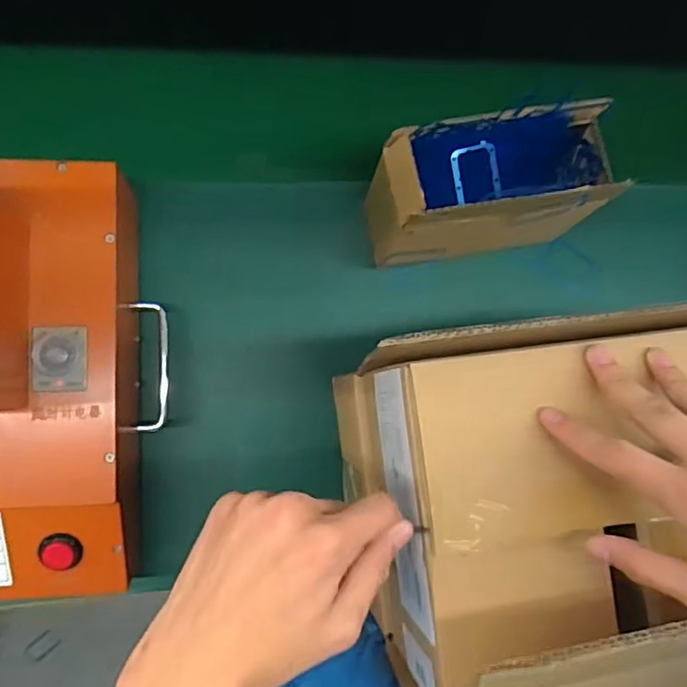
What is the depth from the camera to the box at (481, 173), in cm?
54.7
